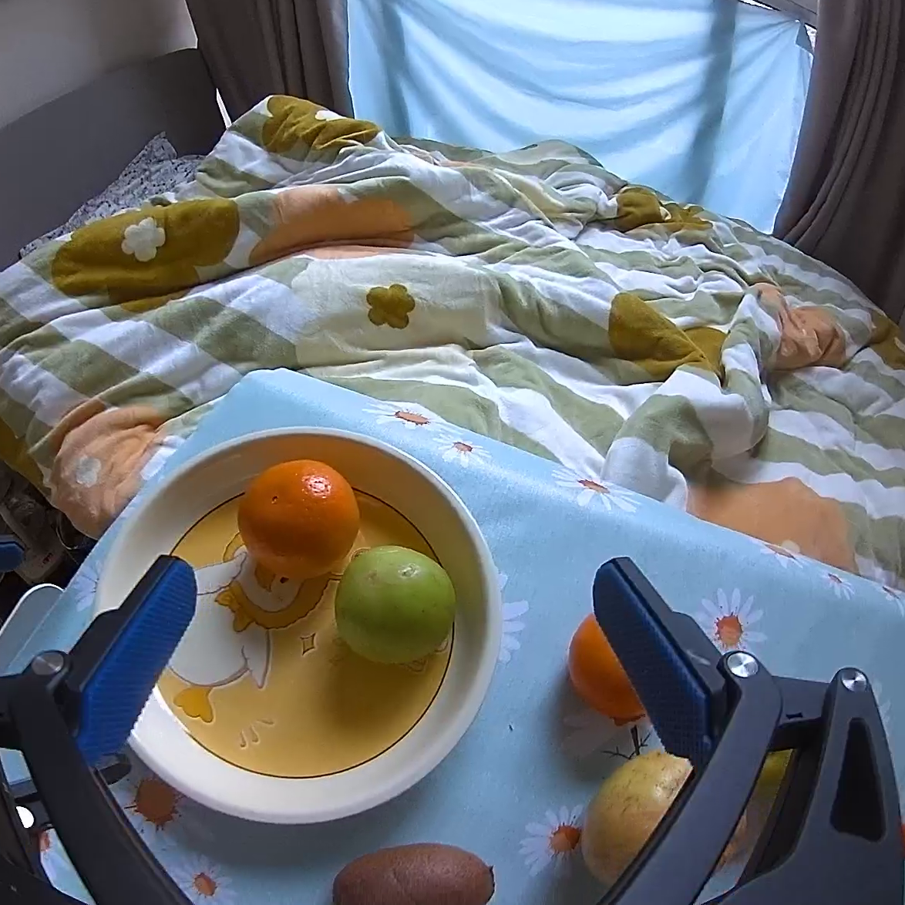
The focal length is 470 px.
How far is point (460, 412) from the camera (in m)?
0.471
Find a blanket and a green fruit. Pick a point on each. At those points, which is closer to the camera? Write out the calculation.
Blanket: pixel (533, 301), depth ≈ 60.5 cm
Green fruit: pixel (395, 600), depth ≈ 18.0 cm
Comparison: 18.0 < 60.5
Closer: green fruit
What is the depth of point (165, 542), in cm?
24.1
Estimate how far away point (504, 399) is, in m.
0.508
